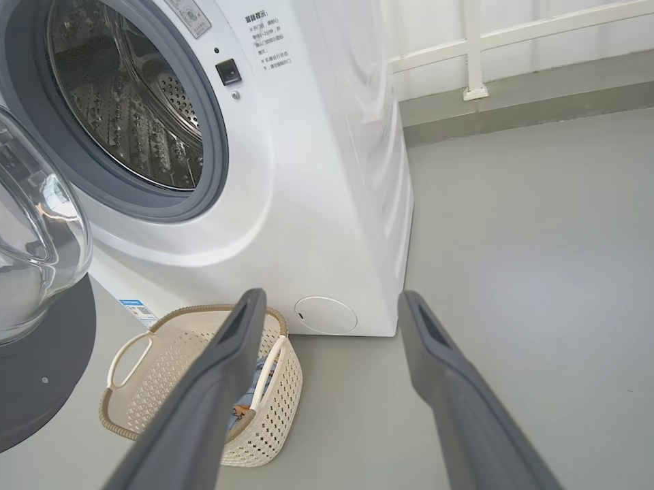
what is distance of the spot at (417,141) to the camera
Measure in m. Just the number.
1.151
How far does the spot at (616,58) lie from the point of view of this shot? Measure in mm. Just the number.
1064
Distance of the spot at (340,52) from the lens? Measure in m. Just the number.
0.390
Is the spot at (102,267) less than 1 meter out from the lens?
Yep.
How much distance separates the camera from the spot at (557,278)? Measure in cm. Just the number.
58.4
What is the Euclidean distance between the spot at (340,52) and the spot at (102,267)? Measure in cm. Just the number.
57.9
